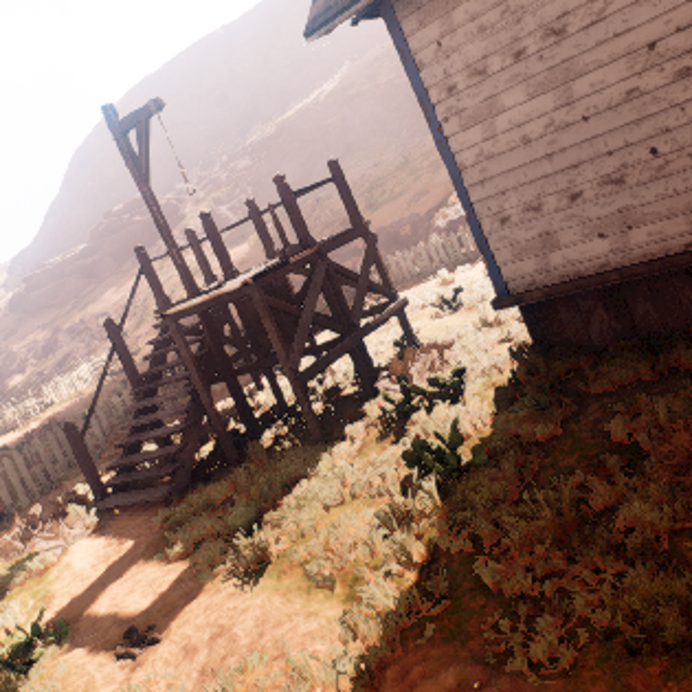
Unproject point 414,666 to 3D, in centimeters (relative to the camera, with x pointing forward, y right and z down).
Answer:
(461, 42, 196)

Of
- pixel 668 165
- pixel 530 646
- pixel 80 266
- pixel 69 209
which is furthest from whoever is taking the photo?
pixel 69 209

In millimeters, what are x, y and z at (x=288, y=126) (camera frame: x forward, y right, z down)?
(55025, -4585, -17864)

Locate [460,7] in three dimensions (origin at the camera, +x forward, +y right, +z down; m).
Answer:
(7.59, 1.29, -3.84)

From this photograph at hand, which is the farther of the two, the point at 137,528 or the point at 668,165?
the point at 137,528

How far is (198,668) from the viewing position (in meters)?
5.65

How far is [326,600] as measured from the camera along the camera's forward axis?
5.78 meters

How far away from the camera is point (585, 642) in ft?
13.8

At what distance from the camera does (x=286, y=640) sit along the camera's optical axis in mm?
5085

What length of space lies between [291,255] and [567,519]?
5.89 m

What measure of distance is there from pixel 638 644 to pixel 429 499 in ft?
7.58

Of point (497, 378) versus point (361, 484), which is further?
point (497, 378)

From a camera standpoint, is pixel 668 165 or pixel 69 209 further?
pixel 69 209

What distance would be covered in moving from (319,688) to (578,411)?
3762 millimetres

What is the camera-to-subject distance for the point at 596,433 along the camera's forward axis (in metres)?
6.52

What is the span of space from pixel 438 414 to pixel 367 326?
2.59m

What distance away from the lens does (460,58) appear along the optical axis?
7828 millimetres

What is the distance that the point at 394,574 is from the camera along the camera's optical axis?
5597 millimetres

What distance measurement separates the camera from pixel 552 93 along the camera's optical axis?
7.38m

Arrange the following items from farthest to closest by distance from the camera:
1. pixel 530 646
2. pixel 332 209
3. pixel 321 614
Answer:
pixel 332 209 → pixel 321 614 → pixel 530 646

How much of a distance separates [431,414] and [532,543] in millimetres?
3352

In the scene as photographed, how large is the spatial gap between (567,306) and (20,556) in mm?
8258

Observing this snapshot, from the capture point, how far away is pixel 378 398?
10.1 meters
